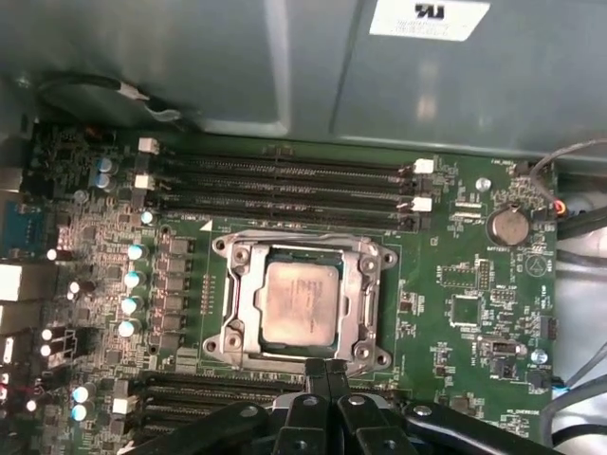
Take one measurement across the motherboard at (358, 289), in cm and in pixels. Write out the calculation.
Physical span ~ 27.8 cm
Endpoints: (57, 289), (553, 289)
Span in the image = 553 - 57 = 496 px
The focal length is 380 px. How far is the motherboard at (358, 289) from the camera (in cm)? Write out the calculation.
Depth = focal length * physical span / span in the image = 380 * 27.8 / 496 = 21.3 cm
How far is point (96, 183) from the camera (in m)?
0.204
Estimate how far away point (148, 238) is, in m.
0.210
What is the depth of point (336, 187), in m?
0.212
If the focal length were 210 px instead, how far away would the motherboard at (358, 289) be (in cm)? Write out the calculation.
Depth = focal length * physical span / span in the image = 210 * 27.8 / 496 = 11.8 cm
